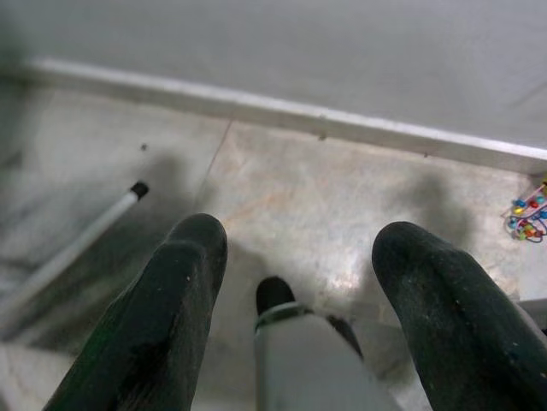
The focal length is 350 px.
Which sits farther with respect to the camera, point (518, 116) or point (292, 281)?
point (292, 281)

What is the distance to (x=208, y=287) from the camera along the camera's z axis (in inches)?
3.25

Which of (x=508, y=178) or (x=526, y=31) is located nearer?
(x=526, y=31)

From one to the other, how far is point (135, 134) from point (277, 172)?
28.0 centimetres

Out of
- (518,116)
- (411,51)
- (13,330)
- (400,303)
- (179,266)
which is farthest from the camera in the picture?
(13,330)

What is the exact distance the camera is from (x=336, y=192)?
643mm

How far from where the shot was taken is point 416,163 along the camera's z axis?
2.125ft

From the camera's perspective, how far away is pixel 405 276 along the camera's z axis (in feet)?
0.281

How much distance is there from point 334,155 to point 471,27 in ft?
1.116

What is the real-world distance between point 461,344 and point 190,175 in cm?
62.9

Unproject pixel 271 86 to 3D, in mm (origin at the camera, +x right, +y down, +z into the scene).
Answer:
(-12, -179, 525)

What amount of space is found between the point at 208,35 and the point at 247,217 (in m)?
0.322

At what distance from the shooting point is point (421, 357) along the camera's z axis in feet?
0.259

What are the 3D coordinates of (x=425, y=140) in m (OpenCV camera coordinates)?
(0.245, -0.108, 0.584)

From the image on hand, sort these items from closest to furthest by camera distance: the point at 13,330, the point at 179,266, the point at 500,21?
the point at 179,266 → the point at 500,21 → the point at 13,330

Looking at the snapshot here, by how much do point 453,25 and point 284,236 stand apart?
1.379 ft

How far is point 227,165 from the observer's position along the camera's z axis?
0.650 m

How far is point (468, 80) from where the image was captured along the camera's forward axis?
405mm

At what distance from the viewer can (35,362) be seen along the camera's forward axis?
2.020 feet

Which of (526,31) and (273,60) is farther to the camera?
(273,60)

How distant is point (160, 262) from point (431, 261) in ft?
0.186

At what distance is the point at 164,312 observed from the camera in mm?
59

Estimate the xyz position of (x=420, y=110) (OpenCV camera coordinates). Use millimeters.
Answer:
(206, -138, 508)
